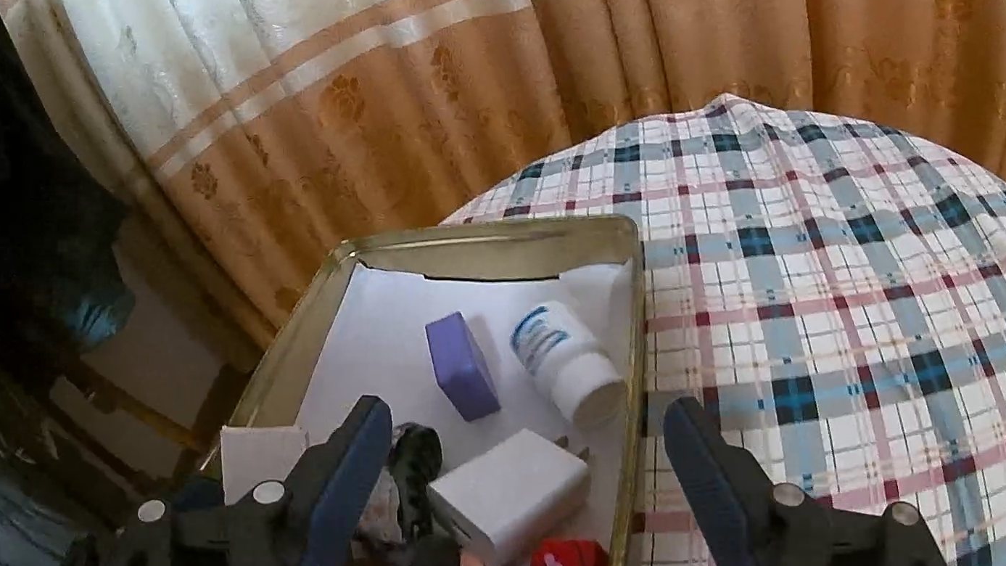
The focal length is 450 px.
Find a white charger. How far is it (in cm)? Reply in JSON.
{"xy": [507, 499], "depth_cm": 14.4}
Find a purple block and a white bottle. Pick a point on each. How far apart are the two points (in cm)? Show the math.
Purple block: pixel (460, 376), depth ≈ 19.2 cm
White bottle: pixel (563, 355), depth ≈ 18.8 cm
Offset in the image plane ≈ 4.6 cm
Depth offset = 19.2 − 18.8 = 0.4 cm
Total distance = √(offset in the image plane² + depth offset²) = √(4.6² + 0.4²) = 4.6 cm
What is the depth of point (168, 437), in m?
0.633
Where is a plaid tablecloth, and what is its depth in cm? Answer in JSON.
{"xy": [882, 365], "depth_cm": 16.6}
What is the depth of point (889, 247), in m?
0.207
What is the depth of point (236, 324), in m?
1.086
